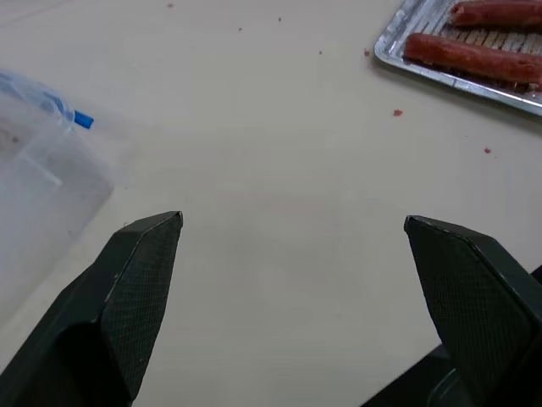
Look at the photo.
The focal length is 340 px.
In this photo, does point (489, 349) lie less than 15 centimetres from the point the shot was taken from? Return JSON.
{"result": true}
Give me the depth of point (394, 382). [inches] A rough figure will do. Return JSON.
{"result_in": 6}
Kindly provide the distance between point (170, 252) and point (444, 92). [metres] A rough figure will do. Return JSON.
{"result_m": 0.23}
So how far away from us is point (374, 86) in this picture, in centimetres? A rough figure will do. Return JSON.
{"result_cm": 24}
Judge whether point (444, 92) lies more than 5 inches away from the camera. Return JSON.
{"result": true}
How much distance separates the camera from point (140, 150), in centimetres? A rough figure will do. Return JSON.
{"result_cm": 23}
